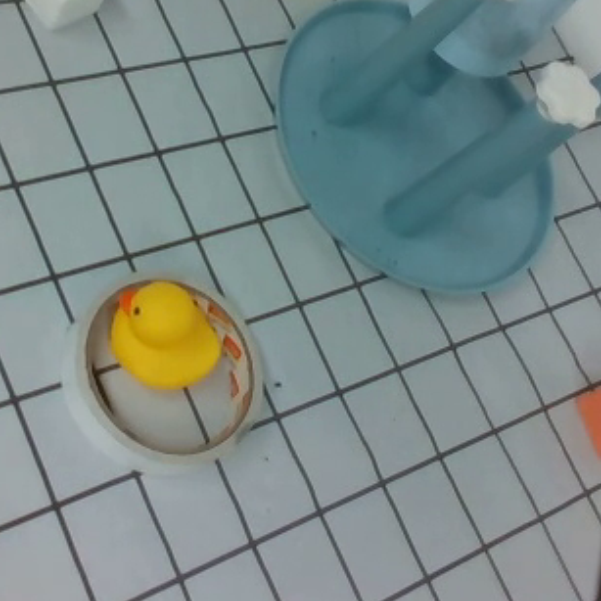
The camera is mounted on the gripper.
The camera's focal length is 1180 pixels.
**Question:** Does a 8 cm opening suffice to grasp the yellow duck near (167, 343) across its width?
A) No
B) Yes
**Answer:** B) Yes

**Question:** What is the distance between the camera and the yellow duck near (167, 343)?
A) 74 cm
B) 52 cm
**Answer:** B) 52 cm

